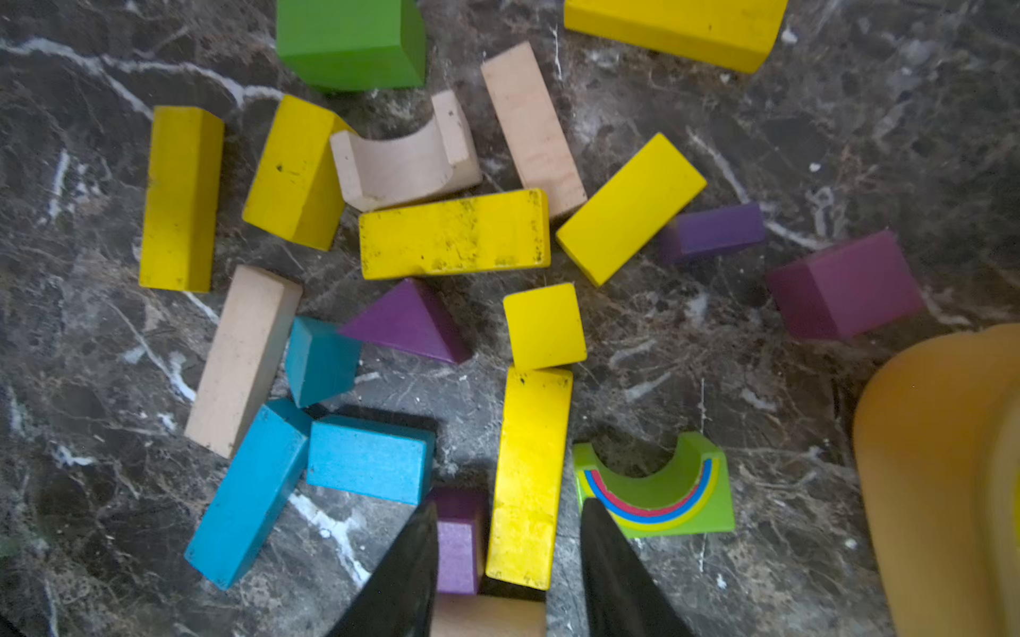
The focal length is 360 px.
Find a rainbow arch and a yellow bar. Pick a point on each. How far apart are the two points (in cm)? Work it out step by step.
Rainbow arch: at (657, 496), depth ~ 14.8 cm
Yellow bar: at (529, 474), depth ~ 16.1 cm
Gap across the image ~ 5.2 cm
Depth gap = 16.1 - 14.8 = 1.3 cm
Straight-line distance = sqrt(gap across the image**2 + depth gap**2) = sqrt(5.2**2 + 1.3**2) = 5.4 cm
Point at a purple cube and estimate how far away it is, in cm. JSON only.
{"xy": [460, 538], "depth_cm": 15.0}
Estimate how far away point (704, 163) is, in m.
0.166
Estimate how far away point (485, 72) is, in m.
0.166
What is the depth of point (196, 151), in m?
0.186
